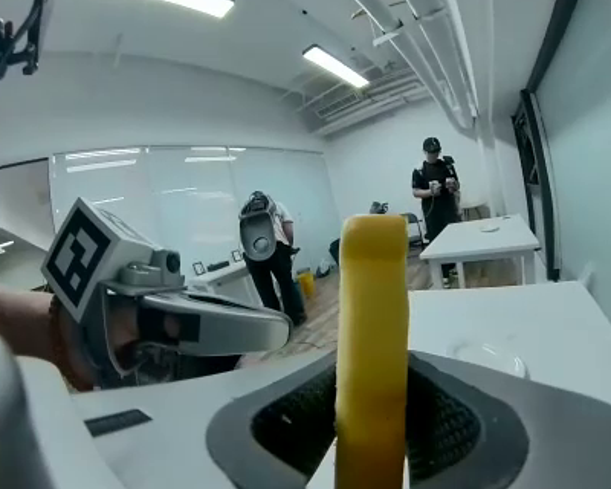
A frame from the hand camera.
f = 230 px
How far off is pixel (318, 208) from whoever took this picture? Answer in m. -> about 4.676 meters
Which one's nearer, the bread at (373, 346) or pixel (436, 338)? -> the bread at (373, 346)
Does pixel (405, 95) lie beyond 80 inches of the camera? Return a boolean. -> true
